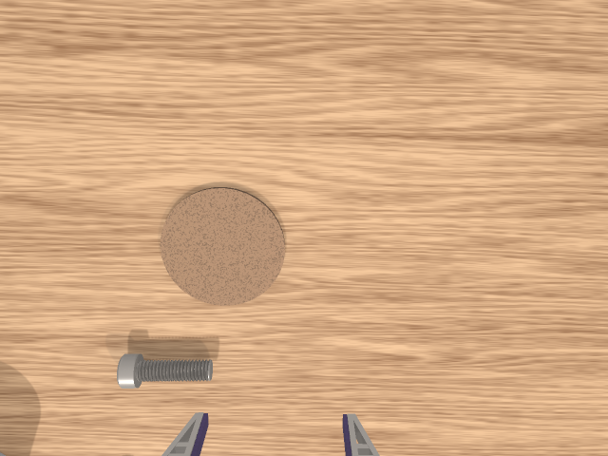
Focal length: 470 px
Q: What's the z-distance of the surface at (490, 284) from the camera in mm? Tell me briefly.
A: The surface at (490, 284) sits 352mm from the camera.
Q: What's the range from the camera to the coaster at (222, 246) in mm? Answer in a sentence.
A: The picture puts the coaster at (222, 246) at a depth of 335mm.
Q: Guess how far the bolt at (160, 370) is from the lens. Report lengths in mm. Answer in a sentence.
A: In camera coordinates, the bolt at (160, 370) has a depth of 346mm.
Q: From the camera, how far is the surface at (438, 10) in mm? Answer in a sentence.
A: In this image, the depth of the surface at (438, 10) is roughly 298mm.
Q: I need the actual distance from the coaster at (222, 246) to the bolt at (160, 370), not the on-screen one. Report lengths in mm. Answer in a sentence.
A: Measured point to point, the coaster at (222, 246) and the bolt at (160, 370) are 104mm apart.
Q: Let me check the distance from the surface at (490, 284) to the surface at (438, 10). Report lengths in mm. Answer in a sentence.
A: In the real scene, the surface at (490, 284) and the surface at (438, 10) are separated by 195mm, point to point.
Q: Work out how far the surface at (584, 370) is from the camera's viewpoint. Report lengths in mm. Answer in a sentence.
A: The picture puts the surface at (584, 370) at a depth of 375mm.
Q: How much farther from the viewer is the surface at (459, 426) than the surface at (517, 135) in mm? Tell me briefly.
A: Depth-wise, the surface at (459, 426) exceeds the surface at (517, 135) by 66mm.
